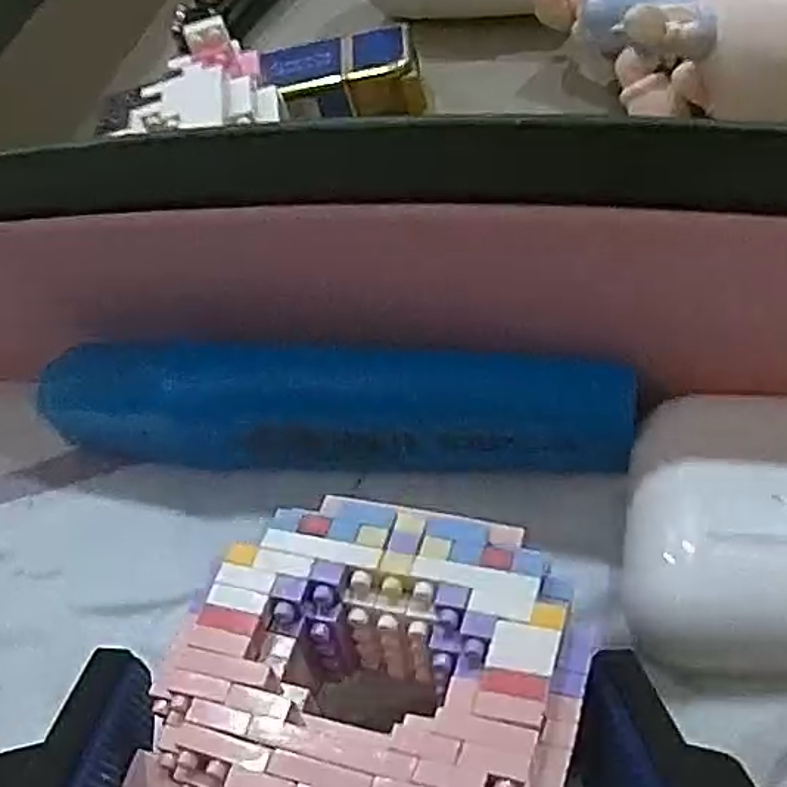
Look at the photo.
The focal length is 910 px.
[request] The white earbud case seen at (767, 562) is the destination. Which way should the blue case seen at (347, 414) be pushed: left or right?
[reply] right
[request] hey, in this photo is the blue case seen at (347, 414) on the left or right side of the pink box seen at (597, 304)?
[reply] left
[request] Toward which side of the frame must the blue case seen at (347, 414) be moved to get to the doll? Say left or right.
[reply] right
